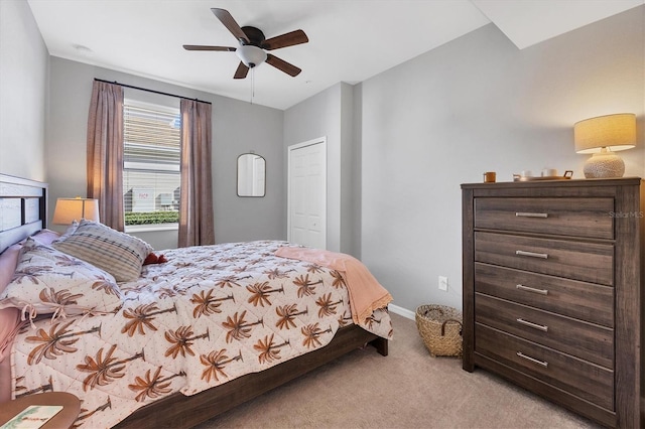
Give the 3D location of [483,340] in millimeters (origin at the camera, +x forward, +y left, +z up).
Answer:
(1905, -1087, -855)

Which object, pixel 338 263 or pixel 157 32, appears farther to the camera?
pixel 157 32

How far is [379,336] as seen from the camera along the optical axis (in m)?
2.21

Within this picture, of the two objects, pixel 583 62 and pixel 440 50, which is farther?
pixel 440 50

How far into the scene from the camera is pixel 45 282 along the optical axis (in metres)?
1.10

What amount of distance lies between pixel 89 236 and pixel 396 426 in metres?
2.09

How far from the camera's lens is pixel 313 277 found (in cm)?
188

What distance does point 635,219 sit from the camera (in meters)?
1.33

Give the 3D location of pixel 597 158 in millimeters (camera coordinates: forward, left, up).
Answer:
(1625, -1583, 322)

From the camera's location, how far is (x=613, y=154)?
166 centimetres

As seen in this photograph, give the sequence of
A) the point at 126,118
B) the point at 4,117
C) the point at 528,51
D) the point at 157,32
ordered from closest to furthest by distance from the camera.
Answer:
the point at 4,117 < the point at 528,51 < the point at 157,32 < the point at 126,118

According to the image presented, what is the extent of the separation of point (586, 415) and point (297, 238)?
137 inches

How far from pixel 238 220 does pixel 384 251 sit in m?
2.23

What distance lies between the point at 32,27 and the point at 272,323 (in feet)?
10.0

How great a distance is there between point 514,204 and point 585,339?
786 mm

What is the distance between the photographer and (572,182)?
4.89 feet

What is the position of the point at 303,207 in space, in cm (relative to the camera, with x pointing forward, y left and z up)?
(426, 28, 10)

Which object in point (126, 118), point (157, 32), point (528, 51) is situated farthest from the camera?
point (126, 118)

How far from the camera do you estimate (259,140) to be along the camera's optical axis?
4406 millimetres

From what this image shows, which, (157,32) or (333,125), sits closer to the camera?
(157,32)

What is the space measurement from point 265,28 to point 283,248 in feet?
6.39

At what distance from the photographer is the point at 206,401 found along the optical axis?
4.65 ft

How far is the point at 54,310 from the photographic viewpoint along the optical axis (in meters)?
1.10
